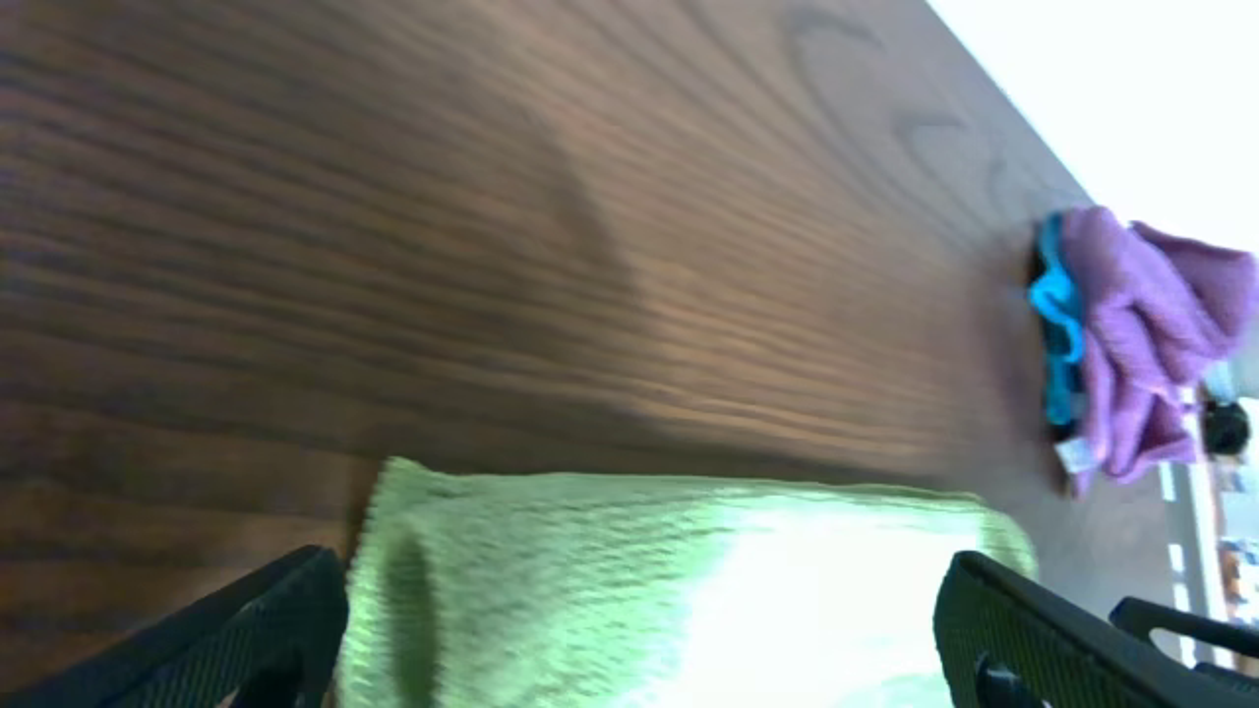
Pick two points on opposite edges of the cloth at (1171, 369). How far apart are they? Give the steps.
Real size ≈ 18.1 cm
Opposite edges: (1154, 229), (1183, 461)
Size in the image = √((1183 - 1154)² + (461 - 229)²) = 234 px
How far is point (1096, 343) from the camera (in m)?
0.453
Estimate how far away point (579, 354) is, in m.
0.166
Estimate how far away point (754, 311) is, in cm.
22.2
